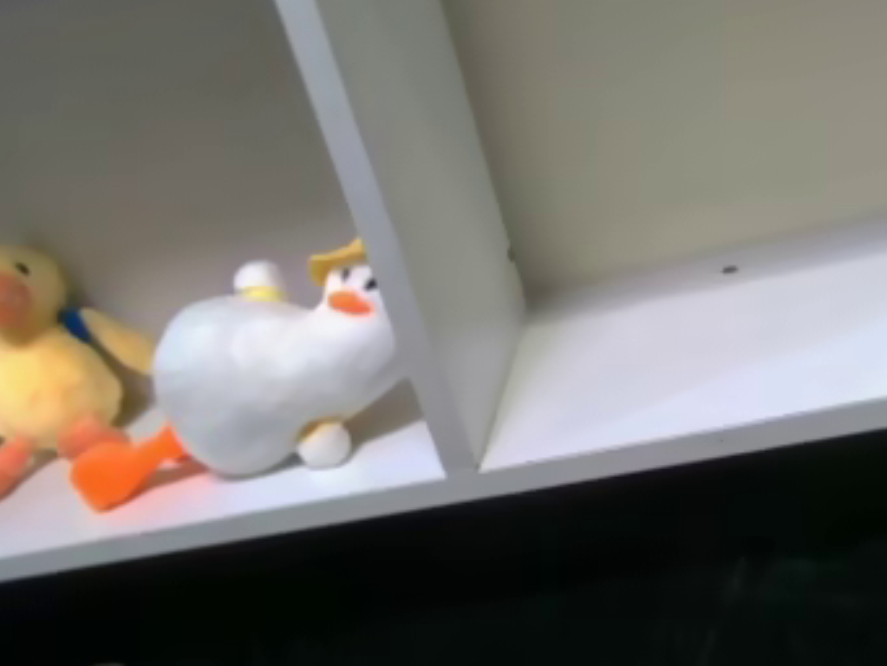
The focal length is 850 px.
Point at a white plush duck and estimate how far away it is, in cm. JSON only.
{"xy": [271, 368], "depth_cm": 34.0}
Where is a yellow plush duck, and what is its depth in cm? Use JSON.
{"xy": [40, 370], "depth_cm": 43.1}
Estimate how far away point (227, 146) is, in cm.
43.4
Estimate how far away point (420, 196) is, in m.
0.319
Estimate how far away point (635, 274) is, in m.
0.467
